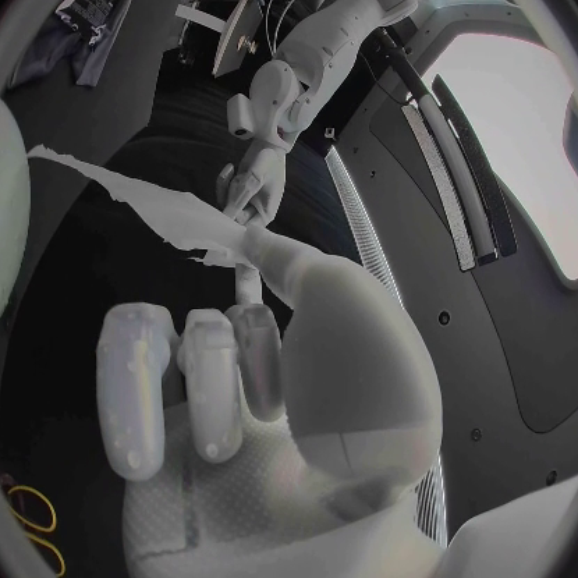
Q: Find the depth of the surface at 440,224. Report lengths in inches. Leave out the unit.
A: 44.6
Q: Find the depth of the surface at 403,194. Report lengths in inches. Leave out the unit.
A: 57.3
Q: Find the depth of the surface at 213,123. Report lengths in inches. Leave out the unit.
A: 47.6
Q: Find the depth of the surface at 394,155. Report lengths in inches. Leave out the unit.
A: 61.7
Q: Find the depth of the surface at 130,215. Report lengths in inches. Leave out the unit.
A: 21.8
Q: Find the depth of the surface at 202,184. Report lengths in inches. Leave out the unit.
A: 34.2
